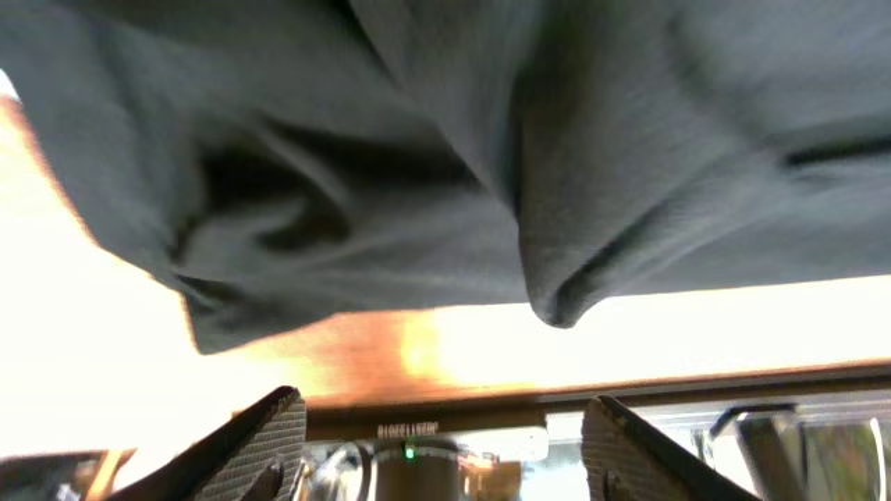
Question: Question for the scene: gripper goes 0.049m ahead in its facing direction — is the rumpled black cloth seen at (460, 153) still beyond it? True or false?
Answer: True

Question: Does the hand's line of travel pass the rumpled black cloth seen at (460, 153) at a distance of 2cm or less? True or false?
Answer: False

